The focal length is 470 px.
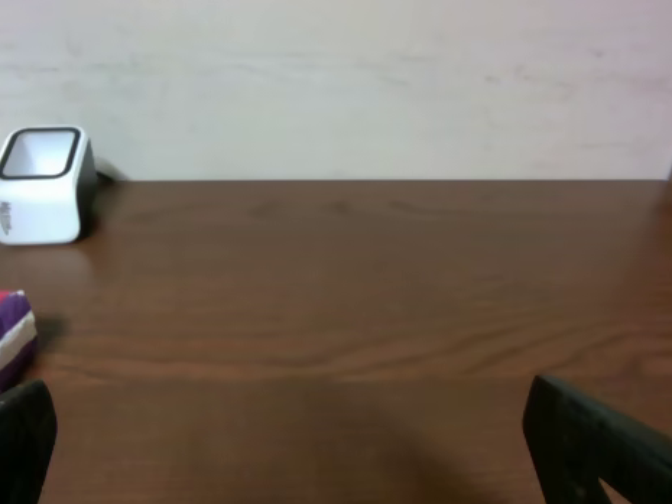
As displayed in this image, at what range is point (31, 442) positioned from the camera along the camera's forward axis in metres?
0.076

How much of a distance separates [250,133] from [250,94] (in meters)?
0.047

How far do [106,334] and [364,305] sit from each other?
20.7 cm

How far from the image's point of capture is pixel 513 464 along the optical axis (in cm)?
27.8

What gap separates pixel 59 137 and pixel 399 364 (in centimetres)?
41.0

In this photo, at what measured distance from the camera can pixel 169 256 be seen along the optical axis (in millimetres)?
439

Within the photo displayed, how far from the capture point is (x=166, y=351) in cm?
33.0

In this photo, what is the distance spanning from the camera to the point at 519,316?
15.65 inches

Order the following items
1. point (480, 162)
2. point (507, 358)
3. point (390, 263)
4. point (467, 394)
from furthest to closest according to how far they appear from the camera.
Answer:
point (480, 162), point (390, 263), point (507, 358), point (467, 394)

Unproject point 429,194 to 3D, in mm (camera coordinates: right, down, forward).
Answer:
(114, -72, 597)

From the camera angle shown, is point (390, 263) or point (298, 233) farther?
point (298, 233)

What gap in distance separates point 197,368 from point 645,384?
1.006 ft

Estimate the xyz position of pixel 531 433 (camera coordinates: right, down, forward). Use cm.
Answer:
(3.8, 3.6, 9.7)

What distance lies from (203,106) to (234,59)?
0.217 ft

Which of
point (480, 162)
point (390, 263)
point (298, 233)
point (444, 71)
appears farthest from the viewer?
point (480, 162)

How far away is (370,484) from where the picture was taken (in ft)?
0.846

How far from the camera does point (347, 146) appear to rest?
1.973ft

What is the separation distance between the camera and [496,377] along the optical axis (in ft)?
1.101

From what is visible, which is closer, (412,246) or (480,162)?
(412,246)

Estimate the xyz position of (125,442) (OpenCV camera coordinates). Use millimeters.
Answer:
(-125, 113, 264)

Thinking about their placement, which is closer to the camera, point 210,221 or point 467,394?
point 467,394

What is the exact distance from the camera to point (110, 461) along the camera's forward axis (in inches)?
9.96

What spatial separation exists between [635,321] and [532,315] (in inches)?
3.15
